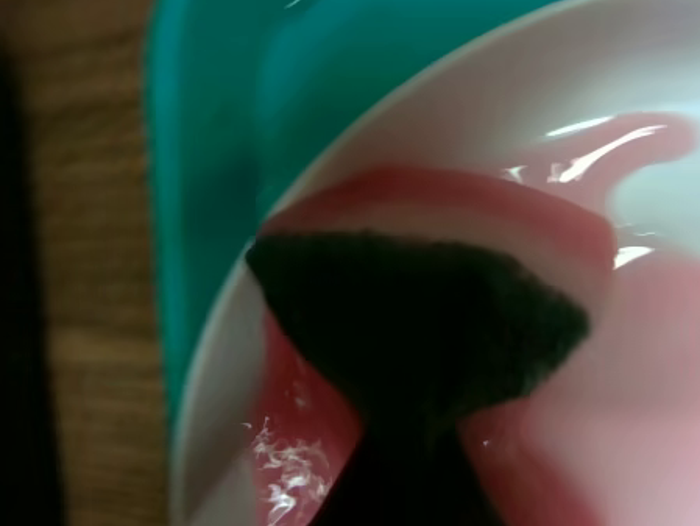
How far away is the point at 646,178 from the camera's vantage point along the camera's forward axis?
80mm

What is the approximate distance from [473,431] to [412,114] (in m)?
0.06

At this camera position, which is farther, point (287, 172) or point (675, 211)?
point (287, 172)

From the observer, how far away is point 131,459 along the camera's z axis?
125 mm

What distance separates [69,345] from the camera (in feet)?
0.41

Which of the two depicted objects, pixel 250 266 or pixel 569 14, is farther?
pixel 250 266

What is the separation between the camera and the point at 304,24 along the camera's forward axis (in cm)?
9.6

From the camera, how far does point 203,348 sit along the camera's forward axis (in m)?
0.10

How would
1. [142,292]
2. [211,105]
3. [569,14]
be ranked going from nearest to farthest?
[569,14] < [211,105] < [142,292]

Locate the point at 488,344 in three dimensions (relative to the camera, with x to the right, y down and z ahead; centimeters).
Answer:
(2.5, 1.4, 8.8)

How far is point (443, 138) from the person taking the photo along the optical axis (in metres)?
0.09

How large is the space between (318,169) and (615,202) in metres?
0.05

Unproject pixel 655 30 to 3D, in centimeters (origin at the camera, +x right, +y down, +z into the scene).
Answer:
(4.5, -3.5, 7.1)

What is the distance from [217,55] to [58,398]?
0.09 metres

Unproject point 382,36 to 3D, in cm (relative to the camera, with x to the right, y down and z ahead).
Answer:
(0.6, -4.1, 9.2)

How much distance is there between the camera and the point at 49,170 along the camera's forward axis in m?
0.12

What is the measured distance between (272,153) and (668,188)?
0.07 meters

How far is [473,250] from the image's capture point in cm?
8.8

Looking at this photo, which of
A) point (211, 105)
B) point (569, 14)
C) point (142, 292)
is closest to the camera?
point (569, 14)

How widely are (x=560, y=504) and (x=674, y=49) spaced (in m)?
0.08

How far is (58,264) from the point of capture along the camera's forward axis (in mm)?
121

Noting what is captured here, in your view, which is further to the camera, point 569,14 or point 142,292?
point 142,292

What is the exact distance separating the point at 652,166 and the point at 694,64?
0.053ft
